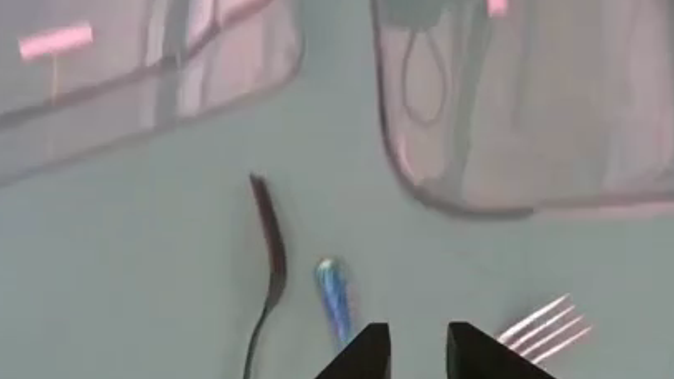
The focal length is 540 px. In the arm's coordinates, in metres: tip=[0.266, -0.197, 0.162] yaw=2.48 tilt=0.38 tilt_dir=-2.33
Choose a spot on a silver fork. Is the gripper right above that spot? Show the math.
Silver fork: pixel (553, 326)
Where the gripper would land: (374, 298)
Offset right in the image: about 0.091 m
Offset up in the image: about -0.015 m
Image right, in the arm's axes = (cos(yaw), sin(yaw)) = (cos(2.48), sin(2.48)) = (-0.789, 0.614)
Image up, in the arm's axes = (-sin(yaw), cos(yaw)) = (-0.614, -0.789)
Move = offset right * image right + offset up * image up = 0.091 * (-0.789, 0.614) + (-0.015) * (-0.614, -0.789) = (-0.063, 0.068) m
New position = tip + move = (0.266, -0.197) + (-0.063, 0.068) = (0.203, -0.129) m
Distance to move = sqrt((-0.063)^2 + 0.068^2) = 0.093 m
Lined up (within 0.02 m)? 0.093 >= 0.02, so no
